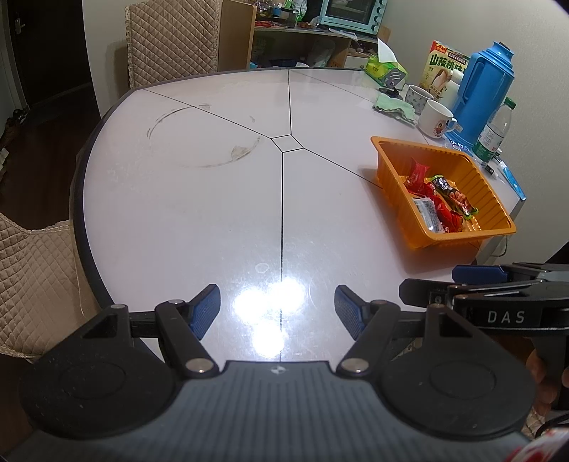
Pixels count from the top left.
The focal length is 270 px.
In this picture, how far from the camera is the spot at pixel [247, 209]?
In camera coordinates, the spot at pixel [247, 209] has a depth of 14.3 in.
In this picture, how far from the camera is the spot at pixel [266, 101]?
In camera coordinates, the spot at pixel [266, 101] has a depth of 22.2 in.
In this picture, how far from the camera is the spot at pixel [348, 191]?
In camera coordinates, the spot at pixel [348, 191] has a depth of 16.4 in.
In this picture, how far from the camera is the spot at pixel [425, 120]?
In camera coordinates, the spot at pixel [425, 120] has a depth of 23.1 in.
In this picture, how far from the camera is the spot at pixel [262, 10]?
In camera coordinates, the spot at pixel [262, 10] has a depth of 38.6 in.
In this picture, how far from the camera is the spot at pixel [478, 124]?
In camera coordinates, the spot at pixel [478, 124] has a depth of 21.5 in.
